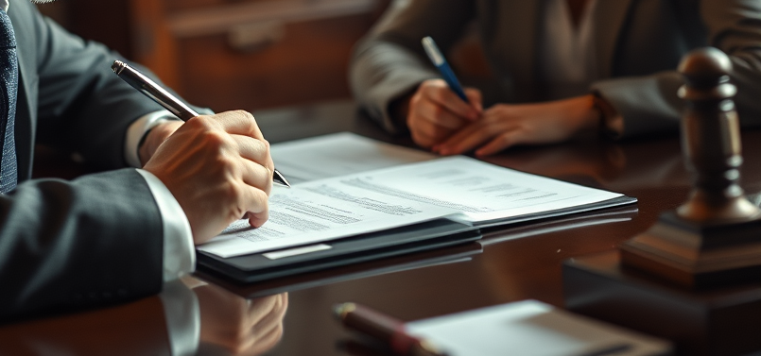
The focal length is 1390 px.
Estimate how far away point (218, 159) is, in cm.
124.4
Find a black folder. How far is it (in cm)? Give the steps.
Location: (349, 272)
Endpoints: (196, 275), (482, 249)
Size in pixels = sqrt((482 - 196)^2 + (275 - 249)^2) = 287 px
Actual size ≈ 24.4 cm
Distance from the camera = focal length * actual size / size in pixels = 1390 * 24.4 / 287 = 118.2 cm
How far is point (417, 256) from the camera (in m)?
1.205
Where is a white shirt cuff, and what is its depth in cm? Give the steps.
Location: (172, 230)
Endpoints: (151, 173), (184, 274)
Size in pixels = sqrt((184 - 151)^2 + (274 - 173)^2) = 106 px
Actual size ≈ 8.9 cm
Distance from the camera = focal length * actual size / size in pixels = 1390 * 8.9 / 106 = 116.7 cm
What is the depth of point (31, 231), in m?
1.148
